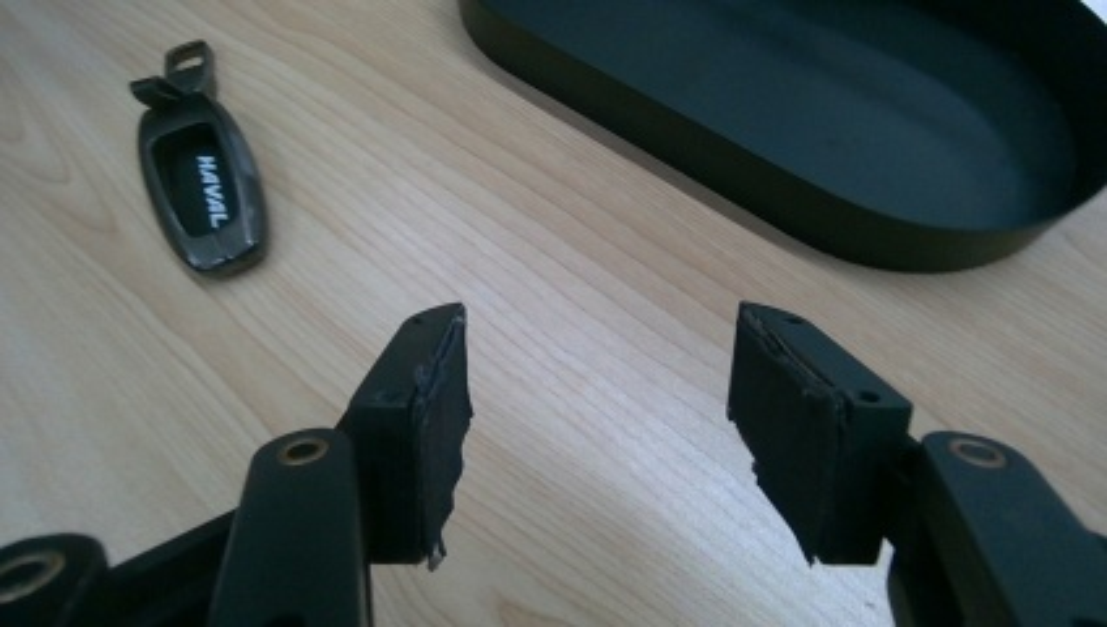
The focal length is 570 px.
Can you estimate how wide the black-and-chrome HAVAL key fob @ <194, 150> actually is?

4.0 cm.

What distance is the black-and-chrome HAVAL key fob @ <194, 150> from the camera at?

23.3 cm.

